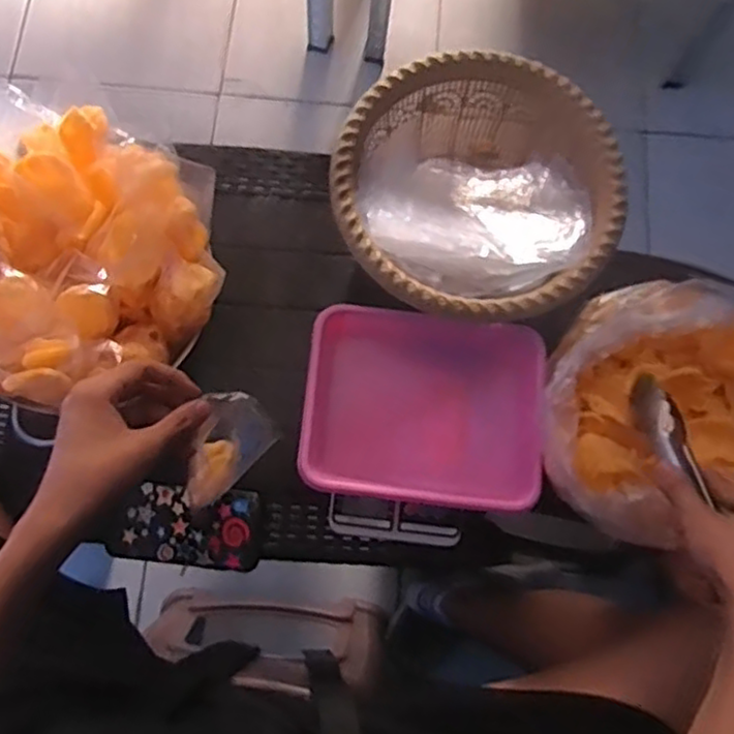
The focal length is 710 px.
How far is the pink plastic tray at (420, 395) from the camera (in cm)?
69.5
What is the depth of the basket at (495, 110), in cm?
72.1
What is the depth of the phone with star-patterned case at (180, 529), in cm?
70.9
